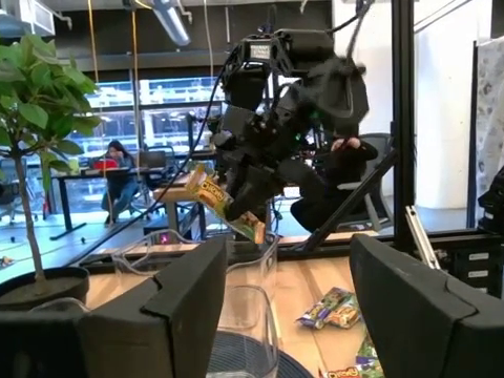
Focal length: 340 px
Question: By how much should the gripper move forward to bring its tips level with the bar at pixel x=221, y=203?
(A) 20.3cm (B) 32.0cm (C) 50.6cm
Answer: B

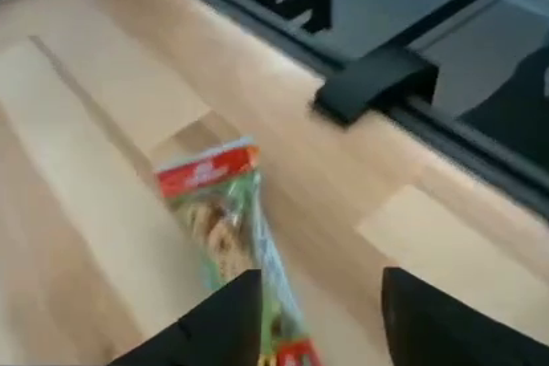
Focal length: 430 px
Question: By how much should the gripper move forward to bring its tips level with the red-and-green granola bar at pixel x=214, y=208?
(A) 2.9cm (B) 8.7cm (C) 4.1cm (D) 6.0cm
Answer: D

